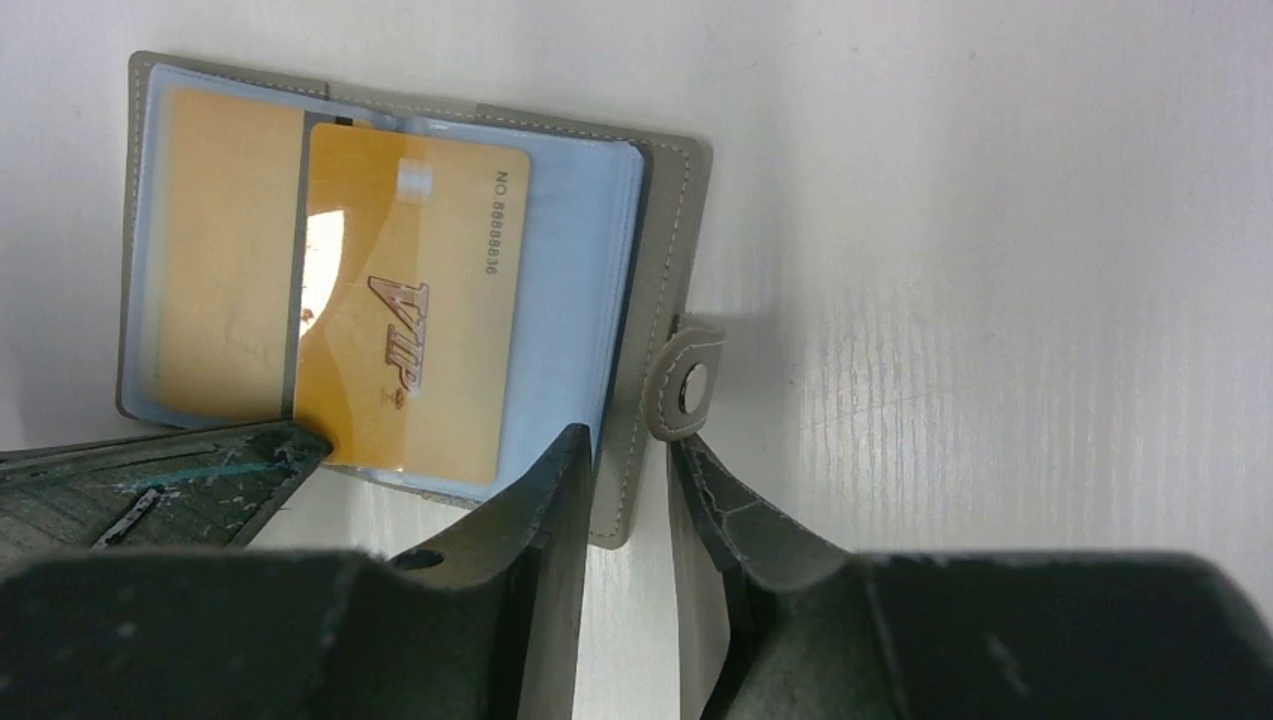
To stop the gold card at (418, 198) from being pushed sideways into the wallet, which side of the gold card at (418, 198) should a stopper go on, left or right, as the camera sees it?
right
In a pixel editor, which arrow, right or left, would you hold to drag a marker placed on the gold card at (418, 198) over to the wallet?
right
